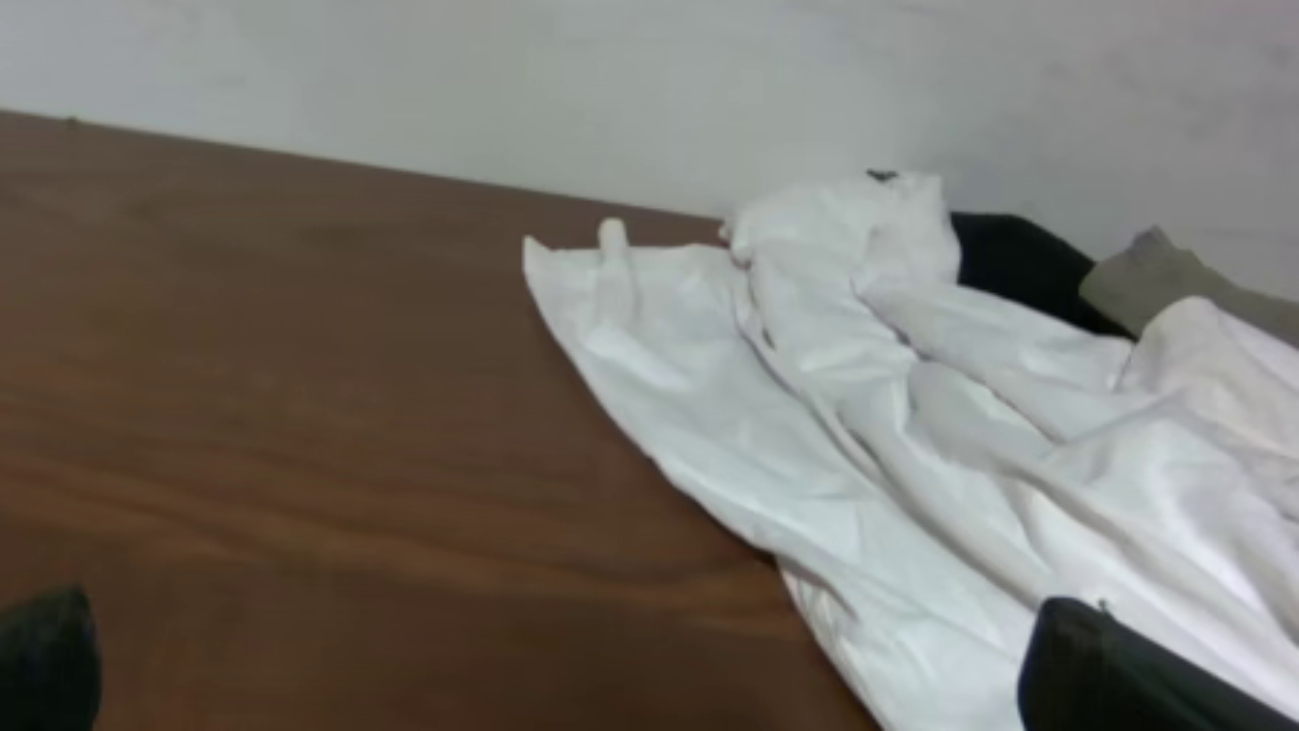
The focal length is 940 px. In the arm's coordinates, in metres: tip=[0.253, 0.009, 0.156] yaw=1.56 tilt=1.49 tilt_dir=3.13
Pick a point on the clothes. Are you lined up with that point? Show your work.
Clothes: pixel (1033, 503)
Going straight down, the gripper lands: below the picture
Gap right in the picture: about 0.168 m
Gap up in the picture: about 0.179 m
Picture right, in the arm's axes = (cos(yaw), sin(yaw)) = (cos(1.56), sin(1.56)) = (0.011, 1.000)
Picture up, in the arm's axes = (-sin(yaw), cos(yaw)) = (-1.000, 0.011)
Move = gap right * picture right + gap up * picture up = 0.168 * (0.011, 1.000) + 0.179 * (-1.000, 0.011) = (-0.177, 0.170) m
Target = tip + move = (0.253, 0.009) + (-0.177, 0.170) = (0.076, 0.179) m
Length of the move = sqrt((-0.177)^2 + 0.170^2) = 0.245 m
Lined up (within 0.02 m)? 0.245 >= 0.02, so no
